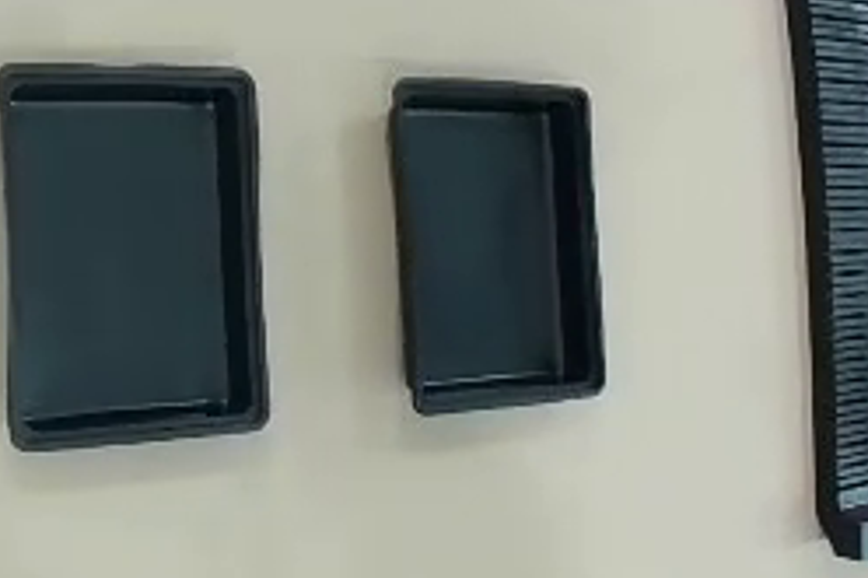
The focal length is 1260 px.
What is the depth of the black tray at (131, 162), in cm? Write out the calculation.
Real size ~ 13.0 cm
Edges: (10, 259), (258, 251)
Size in the image = sqrt((258 - 10)**2 + (259 - 251)**2) = 248 px
Depth = focal length * real size / size in the image = 1260 * 13.0 / 248 = 66.0 cm
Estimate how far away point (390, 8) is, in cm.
70.8
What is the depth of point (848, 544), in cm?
86.5
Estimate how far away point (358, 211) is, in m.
0.709
